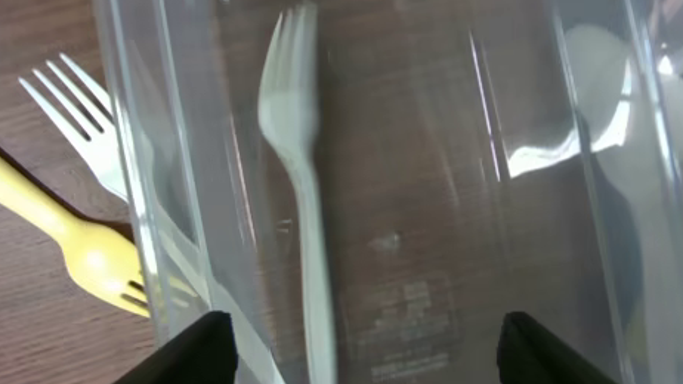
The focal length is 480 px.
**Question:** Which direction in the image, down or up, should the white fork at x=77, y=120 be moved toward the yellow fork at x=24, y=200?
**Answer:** down

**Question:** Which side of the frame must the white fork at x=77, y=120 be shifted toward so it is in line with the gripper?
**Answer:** right

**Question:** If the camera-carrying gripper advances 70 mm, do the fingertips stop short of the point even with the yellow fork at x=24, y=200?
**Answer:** Yep.

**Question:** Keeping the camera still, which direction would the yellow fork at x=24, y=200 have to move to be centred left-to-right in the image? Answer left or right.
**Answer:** right

